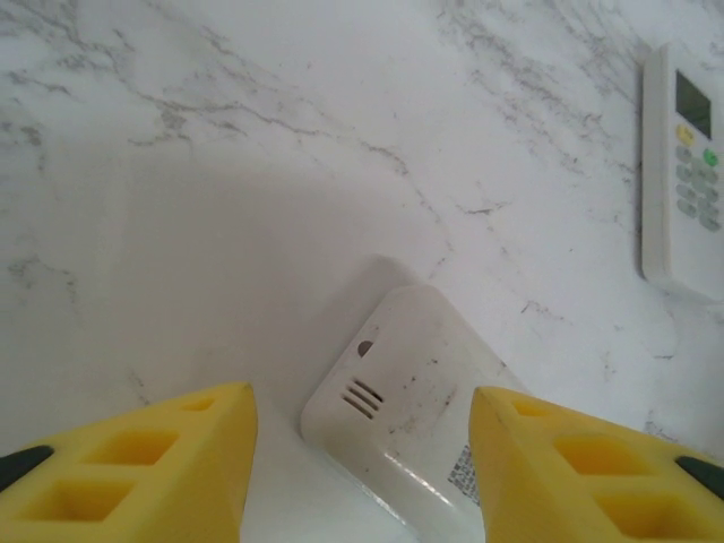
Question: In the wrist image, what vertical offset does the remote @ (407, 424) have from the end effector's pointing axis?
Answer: down: 1.6 cm

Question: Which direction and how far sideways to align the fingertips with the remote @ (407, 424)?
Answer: right: 1.1 cm

